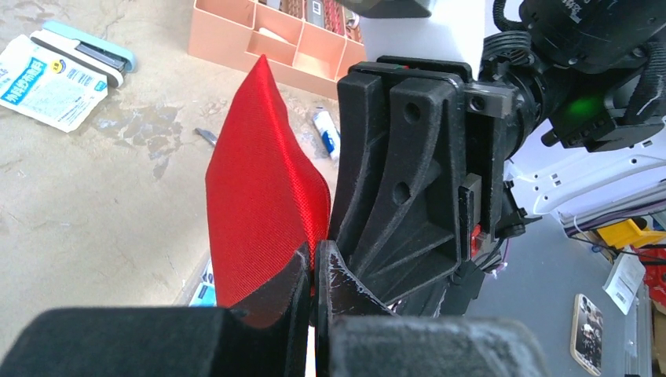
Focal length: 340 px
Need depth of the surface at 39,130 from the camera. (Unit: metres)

It's 0.391m away.

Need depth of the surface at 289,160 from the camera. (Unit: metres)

It's 0.174m away.

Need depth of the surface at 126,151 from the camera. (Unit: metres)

It's 0.426m away.

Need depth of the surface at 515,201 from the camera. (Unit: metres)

It's 0.518m away.

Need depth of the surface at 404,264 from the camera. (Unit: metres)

It's 0.173m away.

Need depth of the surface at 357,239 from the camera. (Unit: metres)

It's 0.160m away.

